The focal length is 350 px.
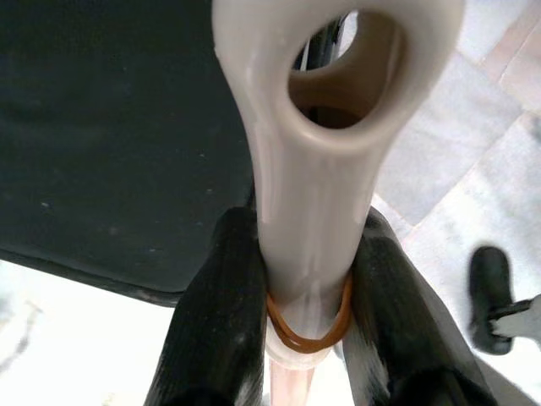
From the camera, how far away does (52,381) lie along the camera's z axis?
0.729m

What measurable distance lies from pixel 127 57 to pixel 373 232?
0.840 feet

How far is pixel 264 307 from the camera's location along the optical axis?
0.210 ft

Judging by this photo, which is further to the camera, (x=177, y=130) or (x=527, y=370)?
(x=527, y=370)

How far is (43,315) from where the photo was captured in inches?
28.93

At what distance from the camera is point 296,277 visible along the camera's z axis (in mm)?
71

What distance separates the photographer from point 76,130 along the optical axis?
0.830ft

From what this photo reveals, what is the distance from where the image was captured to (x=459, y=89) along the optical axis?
0.676 metres

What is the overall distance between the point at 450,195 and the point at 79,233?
62.8 centimetres

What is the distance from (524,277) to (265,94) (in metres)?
0.758

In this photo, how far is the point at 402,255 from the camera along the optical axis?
7.2 centimetres

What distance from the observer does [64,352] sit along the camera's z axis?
72.8 cm

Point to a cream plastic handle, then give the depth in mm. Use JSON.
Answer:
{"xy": [313, 169], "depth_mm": 57}

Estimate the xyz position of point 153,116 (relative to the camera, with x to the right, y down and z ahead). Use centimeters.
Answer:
(-8.6, -6.1, 24.5)

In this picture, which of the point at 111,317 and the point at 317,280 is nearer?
the point at 317,280

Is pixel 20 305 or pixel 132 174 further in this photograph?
pixel 20 305

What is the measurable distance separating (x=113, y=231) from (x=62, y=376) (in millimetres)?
670

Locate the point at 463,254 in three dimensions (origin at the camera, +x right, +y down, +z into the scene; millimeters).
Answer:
(360, 97, 652)
